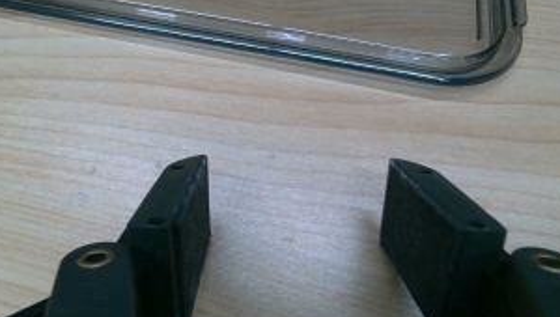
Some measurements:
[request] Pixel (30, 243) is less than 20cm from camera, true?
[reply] Yes.
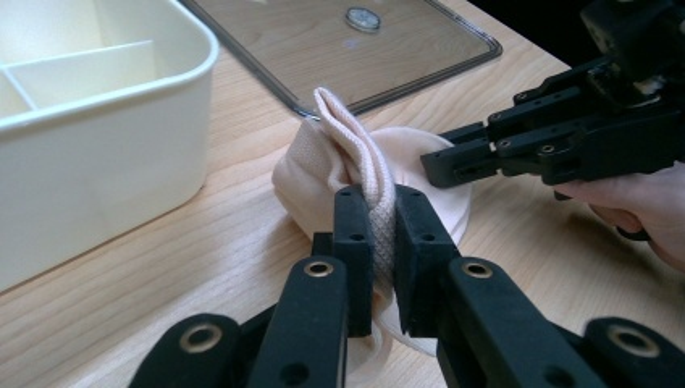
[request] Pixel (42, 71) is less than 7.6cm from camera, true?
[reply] No.
